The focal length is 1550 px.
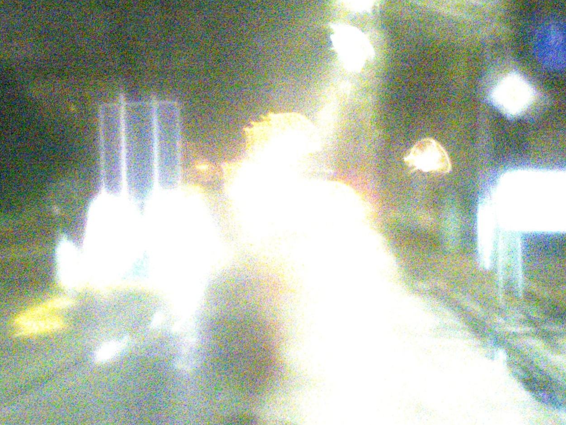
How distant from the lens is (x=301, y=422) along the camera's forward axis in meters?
10.8

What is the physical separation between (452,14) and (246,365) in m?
6.89

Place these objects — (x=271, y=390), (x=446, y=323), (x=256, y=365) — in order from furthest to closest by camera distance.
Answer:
(x=256, y=365) → (x=446, y=323) → (x=271, y=390)

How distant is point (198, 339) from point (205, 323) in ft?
1.01

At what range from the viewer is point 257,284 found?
24975 mm

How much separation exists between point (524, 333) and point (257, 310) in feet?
31.2

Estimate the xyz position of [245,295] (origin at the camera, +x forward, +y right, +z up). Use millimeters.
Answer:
(25051, -602, -1342)

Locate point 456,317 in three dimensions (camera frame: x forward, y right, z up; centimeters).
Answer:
(1890, 212, -127)

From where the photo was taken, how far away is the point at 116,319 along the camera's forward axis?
82.7ft

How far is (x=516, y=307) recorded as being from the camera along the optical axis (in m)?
18.8

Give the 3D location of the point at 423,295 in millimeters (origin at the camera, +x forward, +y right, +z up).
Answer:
(19005, 1727, -1016)

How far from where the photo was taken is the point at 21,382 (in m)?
12.5

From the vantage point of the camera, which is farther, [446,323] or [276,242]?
[276,242]

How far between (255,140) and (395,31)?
656 centimetres

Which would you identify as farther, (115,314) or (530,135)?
(115,314)

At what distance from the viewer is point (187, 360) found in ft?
82.0

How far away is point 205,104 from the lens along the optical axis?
25066 mm

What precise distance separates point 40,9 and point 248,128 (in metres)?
18.9

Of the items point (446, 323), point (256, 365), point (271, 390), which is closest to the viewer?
point (271, 390)

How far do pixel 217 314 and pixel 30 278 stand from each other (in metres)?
3.11

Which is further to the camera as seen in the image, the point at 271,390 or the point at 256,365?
the point at 256,365

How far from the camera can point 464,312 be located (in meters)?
19.0

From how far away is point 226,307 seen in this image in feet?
81.9
